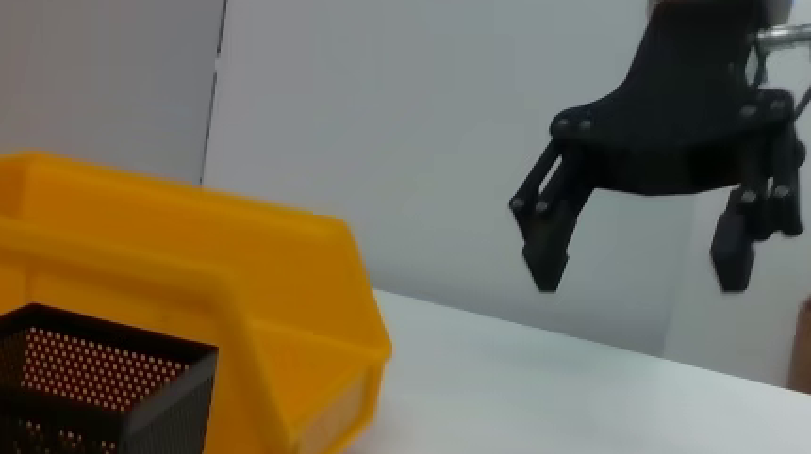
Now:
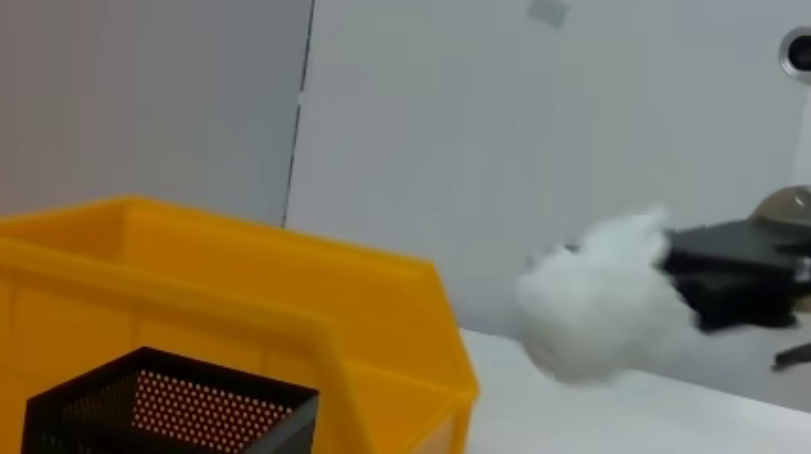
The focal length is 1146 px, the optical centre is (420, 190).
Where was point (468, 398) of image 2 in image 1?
[381, 356]
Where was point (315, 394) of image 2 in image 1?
[214, 351]
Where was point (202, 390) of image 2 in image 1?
[95, 347]
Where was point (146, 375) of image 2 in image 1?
[36, 333]
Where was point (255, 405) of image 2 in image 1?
[151, 363]
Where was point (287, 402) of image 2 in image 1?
[184, 359]
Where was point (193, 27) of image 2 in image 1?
out of view
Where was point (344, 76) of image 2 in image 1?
[261, 33]
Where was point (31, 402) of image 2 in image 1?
out of view
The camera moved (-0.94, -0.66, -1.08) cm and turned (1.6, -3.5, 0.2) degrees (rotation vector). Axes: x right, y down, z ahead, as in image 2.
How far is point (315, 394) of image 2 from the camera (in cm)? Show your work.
Same point in image 1: (214, 351)
Lens distortion: small
Corrected for the turn = (214, 351) rotated by (-1.6, 3.5, -0.2) degrees = (285, 383)
Disparity in x = 285 - 315 = -30 px
Pixels from centre = 285 - 420 = -135 px
Depth = (focal length * move right - pixels from centre * move ahead) / disparity = (1146 * (-0.94) - (-135) * (-1.08)) / (-30) = (-1077.24 - 145.8) / (-30) = -1223.04 / (-30) = 40.8 cm
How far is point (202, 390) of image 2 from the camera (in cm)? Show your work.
Same point in image 1: (95, 347)
Lens distortion: small
Corrected for the turn = (95, 347) rotated by (-1.6, 3.5, -0.2) degrees = (169, 378)
Disparity in x = 169 - 202 = -33 px
Pixels from centre = 169 - 420 = -251 px
Depth = (focal length * move right - pixels from centre * move ahead) / disparity = (1146 * (-0.94) - (-251) * (-1.08)) / (-33) = (-1077.24 - 271.08) / (-33) = -1348.32 / (-33) = 40.9 cm
